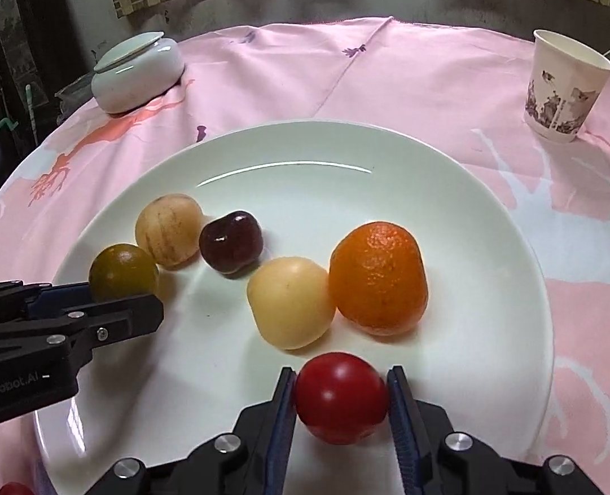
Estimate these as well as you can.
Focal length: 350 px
viewer distance to the spot at pixel (x=207, y=88): 0.370 metres
nearest pick (the spot at pixel (x=412, y=196), the spot at pixel (x=549, y=419)): The spot at pixel (x=549, y=419)
the spot at pixel (x=475, y=351) range from camera: 0.128 metres
the spot at pixel (x=262, y=306) range from camera: 0.135 metres
spatial distance the spot at pixel (x=262, y=306) to the spot at pixel (x=549, y=419): 0.133 metres
range the spot at pixel (x=475, y=351) to the spot at pixel (x=238, y=340): 0.108 metres
camera depth of the spot at pixel (x=238, y=340): 0.158 metres
the spot at pixel (x=576, y=365) camera distance: 0.117 metres
